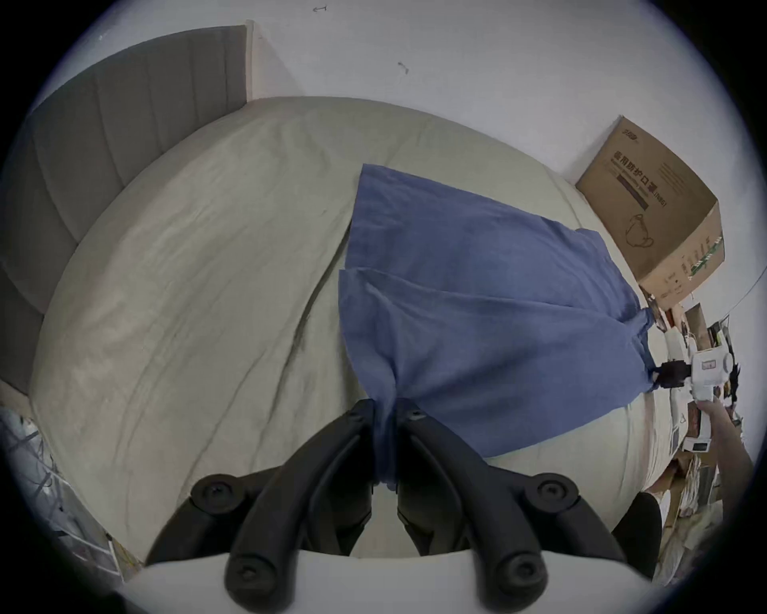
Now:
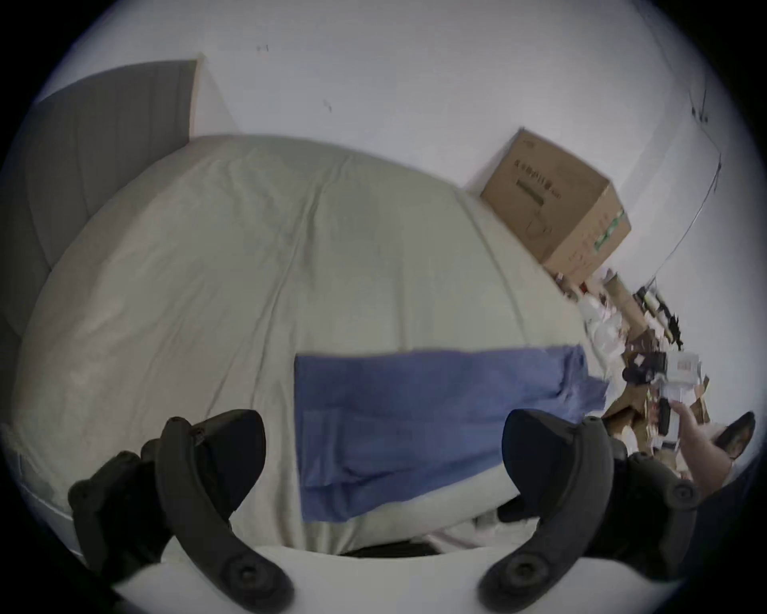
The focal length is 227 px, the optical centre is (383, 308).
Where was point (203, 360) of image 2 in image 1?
[195, 386]
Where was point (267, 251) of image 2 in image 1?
[307, 229]
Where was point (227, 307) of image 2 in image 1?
[236, 312]
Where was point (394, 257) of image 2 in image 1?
[489, 253]
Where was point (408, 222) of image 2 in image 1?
[505, 205]
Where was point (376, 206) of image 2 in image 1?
[466, 179]
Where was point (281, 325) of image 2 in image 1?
[307, 350]
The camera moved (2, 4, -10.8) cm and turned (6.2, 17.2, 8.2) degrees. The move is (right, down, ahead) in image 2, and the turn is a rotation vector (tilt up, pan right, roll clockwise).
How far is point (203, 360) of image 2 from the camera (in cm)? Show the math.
In image 1: (195, 386)
Lens distortion: too large to triangulate
Depth: about 18.2 cm
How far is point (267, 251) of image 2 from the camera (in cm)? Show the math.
In image 1: (307, 229)
Lens distortion: too large to triangulate
Depth: about 29.9 cm
